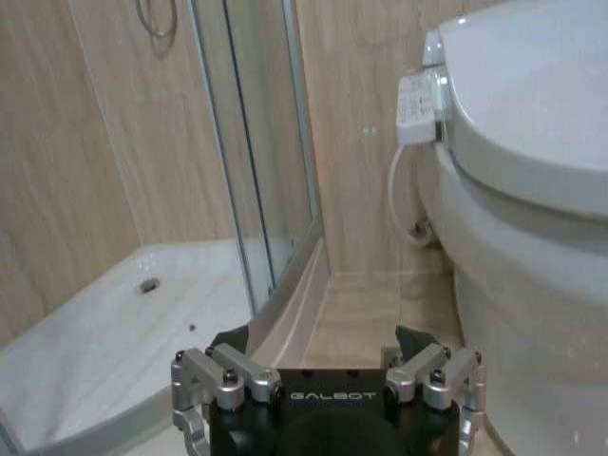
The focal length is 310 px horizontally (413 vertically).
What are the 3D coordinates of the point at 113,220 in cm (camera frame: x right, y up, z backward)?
(-81.3, 3.6, -131.0)

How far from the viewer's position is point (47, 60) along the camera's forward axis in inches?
43.10

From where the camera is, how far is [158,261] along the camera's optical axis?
1342 mm

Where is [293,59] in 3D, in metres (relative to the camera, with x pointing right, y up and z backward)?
(-0.041, 0.414, -0.991)

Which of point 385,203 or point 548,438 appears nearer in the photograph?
point 548,438

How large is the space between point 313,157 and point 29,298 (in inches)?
39.20

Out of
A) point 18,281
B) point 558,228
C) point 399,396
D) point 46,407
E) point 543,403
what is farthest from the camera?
point 18,281

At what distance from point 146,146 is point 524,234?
4.203 feet

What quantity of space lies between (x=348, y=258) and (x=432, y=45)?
61.1 cm

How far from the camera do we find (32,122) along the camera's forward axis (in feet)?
3.433

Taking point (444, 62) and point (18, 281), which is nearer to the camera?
point (444, 62)

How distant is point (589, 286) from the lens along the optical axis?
34.0 cm

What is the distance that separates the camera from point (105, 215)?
1278 millimetres

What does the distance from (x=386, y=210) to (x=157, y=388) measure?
79.4cm

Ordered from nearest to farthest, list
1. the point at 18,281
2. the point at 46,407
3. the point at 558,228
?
the point at 558,228, the point at 46,407, the point at 18,281

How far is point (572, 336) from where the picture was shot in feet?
1.300

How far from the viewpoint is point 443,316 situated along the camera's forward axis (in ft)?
3.060

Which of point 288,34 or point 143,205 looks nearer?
point 288,34

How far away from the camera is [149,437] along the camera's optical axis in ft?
1.993

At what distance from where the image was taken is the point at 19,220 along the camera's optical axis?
0.994 meters

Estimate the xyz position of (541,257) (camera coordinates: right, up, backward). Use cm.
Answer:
(28.5, -2.3, -37.2)

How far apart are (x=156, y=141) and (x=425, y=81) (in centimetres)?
101.6

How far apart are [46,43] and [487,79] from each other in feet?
4.530
